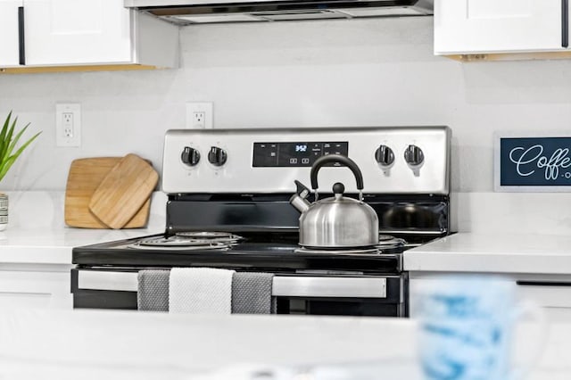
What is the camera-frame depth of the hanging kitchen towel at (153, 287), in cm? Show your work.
Edges: (154, 269), (154, 311)
Actual span parallel to the image plane ~ 9.9 cm
Span in the image = 311 - 269 = 42 px
Focal length ~ 910 px
Depth = focal length * actual span / span in the image = 910 * 9.9 / 42 = 214.5 cm
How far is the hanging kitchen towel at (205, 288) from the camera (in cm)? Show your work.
Edges: (168, 291), (231, 291)
Actual span parallel to the image plane ~ 14.4 cm
Span in the image = 231 - 168 = 63 px
Depth = focal length * actual span / span in the image = 910 * 14.4 / 63 = 208.0 cm
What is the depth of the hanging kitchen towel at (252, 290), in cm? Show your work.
Edges: (252, 272), (252, 313)
Actual span parallel to the image plane ~ 9.4 cm
Span in the image = 313 - 272 = 41 px
Depth = focal length * actual span / span in the image = 910 * 9.4 / 41 = 208.6 cm
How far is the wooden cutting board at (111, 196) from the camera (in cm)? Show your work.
Edges: (66, 183), (158, 182)
Actual span parallel to the image plane ~ 29.6 cm
Span in the image = sqrt((158 - 66)**2 + (183 - 182)**2) = 92 px
Depth = focal length * actual span / span in the image = 910 * 29.6 / 92 = 292.8 cm
